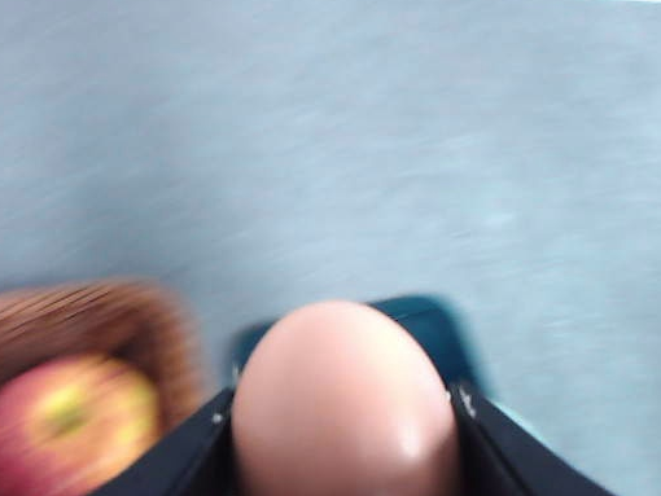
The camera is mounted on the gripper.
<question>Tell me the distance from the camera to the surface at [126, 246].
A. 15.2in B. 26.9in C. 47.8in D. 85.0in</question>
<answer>A.</answer>
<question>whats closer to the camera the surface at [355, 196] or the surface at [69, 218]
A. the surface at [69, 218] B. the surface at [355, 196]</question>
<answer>A.</answer>
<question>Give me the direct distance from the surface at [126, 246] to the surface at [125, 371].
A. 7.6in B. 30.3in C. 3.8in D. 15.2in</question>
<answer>C.</answer>
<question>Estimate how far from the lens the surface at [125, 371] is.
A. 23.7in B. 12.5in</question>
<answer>B.</answer>
